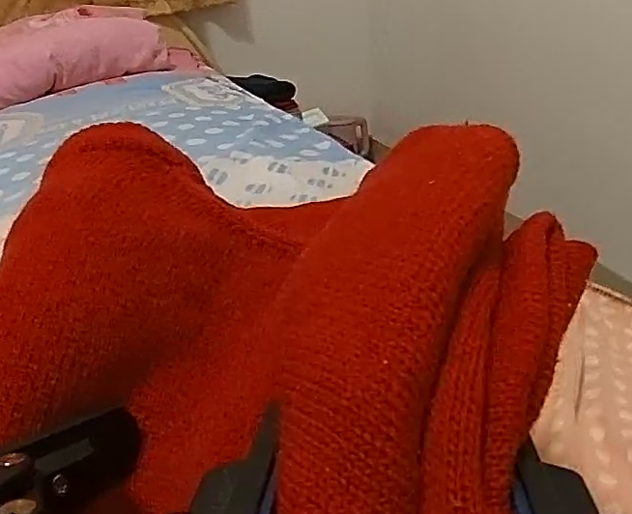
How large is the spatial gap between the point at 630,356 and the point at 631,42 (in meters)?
0.93

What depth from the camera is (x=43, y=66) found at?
1.14 meters

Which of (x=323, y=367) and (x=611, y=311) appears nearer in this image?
(x=323, y=367)

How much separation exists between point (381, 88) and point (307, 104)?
249 millimetres

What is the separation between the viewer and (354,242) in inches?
5.20

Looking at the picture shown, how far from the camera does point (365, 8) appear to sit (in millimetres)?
1864

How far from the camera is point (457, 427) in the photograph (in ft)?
0.32

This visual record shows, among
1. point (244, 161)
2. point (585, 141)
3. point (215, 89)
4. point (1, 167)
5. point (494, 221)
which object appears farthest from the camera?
point (585, 141)

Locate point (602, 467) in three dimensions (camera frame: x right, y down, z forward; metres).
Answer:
(0.128, 0.096, 0.236)

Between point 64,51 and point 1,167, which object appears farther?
point 64,51

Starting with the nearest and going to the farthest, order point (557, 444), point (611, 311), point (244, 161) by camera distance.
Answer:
1. point (557, 444)
2. point (611, 311)
3. point (244, 161)

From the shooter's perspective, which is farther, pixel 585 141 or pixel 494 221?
pixel 585 141

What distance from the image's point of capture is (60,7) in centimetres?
146.2

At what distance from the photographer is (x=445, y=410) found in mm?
99

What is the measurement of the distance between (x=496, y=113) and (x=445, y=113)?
220 millimetres

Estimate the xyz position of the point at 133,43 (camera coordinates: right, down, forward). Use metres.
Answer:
(-0.417, -0.472, 1.234)

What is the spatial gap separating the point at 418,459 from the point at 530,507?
2.0 centimetres

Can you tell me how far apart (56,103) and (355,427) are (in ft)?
3.78

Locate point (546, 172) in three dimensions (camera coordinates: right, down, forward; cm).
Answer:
(54.8, -20.5, 134.1)

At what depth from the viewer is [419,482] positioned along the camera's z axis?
0.09 meters

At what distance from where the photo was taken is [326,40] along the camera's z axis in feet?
6.17

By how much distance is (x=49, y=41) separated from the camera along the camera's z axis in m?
1.18

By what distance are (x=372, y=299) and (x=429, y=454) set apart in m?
0.03
